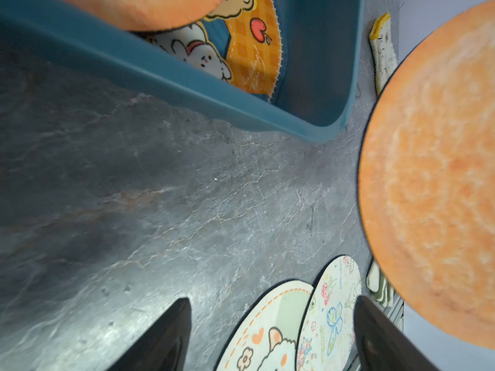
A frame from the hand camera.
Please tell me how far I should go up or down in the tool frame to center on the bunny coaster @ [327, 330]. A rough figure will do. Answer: down by 0.19 meters
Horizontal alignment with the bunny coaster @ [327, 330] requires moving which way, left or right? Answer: right
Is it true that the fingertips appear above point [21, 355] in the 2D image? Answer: yes
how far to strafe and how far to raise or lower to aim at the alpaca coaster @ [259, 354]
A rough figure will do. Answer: left by 0.01 meters and down by 0.12 meters
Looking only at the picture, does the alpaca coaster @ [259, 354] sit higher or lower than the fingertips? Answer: lower
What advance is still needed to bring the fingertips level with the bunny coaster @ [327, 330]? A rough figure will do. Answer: approximately 0.10 meters
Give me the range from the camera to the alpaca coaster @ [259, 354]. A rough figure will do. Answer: approximately 0.19 meters
